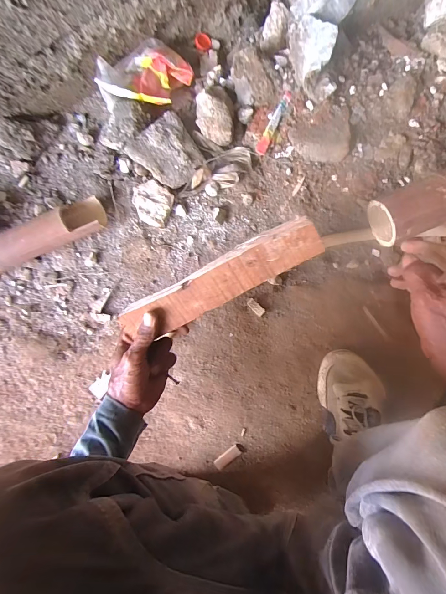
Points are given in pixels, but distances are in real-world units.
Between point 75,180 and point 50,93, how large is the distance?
5.35 inches

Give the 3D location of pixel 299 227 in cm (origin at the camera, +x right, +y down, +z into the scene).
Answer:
(8.3, -7.5, 33.2)

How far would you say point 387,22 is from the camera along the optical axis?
0.510 m

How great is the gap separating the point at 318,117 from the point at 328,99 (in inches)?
1.19

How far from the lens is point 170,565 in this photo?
8.66 inches

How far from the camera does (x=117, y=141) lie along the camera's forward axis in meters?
0.503

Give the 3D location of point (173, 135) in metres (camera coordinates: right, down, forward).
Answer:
(-0.079, -0.260, 0.494)

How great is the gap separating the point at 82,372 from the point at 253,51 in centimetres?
60.0

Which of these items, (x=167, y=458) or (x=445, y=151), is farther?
(x=167, y=458)

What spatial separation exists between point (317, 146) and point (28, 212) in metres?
0.521

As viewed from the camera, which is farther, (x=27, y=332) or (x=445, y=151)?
(x=27, y=332)

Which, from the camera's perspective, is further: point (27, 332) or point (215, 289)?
point (27, 332)

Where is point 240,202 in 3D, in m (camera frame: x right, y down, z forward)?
(0.030, -0.164, 0.531)

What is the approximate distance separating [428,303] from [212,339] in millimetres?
329

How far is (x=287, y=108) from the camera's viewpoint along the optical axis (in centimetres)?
48.6

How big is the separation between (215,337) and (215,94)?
39.7 centimetres

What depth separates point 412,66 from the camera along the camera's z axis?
0.469 metres

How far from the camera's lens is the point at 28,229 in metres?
0.490

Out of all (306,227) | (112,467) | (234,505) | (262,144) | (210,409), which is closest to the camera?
(112,467)

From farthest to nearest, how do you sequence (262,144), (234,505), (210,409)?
(210,409)
(262,144)
(234,505)

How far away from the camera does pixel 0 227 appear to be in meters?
0.552

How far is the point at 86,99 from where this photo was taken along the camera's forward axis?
1.817ft

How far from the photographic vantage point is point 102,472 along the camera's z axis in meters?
0.232
